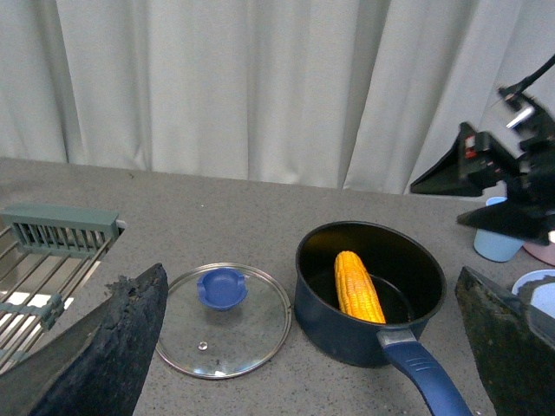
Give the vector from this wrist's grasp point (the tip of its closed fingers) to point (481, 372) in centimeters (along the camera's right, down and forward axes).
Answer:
(4.3, 2.3, -1.3)

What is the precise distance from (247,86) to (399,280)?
415 millimetres

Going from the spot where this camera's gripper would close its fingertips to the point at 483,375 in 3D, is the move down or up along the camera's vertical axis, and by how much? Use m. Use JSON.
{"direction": "down", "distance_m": 0.023}

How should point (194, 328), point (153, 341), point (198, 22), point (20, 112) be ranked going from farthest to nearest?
point (20, 112) → point (198, 22) → point (194, 328) → point (153, 341)

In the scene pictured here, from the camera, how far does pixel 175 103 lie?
25.33 inches

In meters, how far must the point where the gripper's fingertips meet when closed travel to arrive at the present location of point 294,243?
0.458

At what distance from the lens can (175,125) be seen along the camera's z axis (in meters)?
0.669

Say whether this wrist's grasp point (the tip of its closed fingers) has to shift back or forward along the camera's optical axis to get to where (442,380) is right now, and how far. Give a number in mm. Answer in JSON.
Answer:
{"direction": "forward", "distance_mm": 171}

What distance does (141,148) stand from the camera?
71.6cm

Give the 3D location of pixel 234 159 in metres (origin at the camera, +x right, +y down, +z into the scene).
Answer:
(-0.086, -0.108, 0.698)

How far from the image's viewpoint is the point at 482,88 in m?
0.576

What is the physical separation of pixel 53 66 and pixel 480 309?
0.791 meters

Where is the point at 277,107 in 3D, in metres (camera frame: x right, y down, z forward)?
(0.001, -0.198, 0.642)

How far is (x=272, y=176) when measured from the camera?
723 mm

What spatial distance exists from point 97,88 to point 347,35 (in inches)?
17.88

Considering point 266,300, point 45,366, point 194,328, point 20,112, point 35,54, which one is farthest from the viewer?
point 20,112

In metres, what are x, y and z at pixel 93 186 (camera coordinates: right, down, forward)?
(-0.359, -0.053, 0.671)

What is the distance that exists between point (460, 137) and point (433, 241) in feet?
1.027

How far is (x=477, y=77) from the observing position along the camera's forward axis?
1.857ft

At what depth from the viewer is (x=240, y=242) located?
55.3 cm

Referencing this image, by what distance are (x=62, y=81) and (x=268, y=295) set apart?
57.6 centimetres

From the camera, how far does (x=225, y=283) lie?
16.11 inches

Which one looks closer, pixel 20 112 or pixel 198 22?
pixel 198 22

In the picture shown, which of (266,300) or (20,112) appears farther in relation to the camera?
(20,112)

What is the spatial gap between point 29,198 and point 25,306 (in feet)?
0.704

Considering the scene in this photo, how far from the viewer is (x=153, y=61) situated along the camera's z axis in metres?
0.601
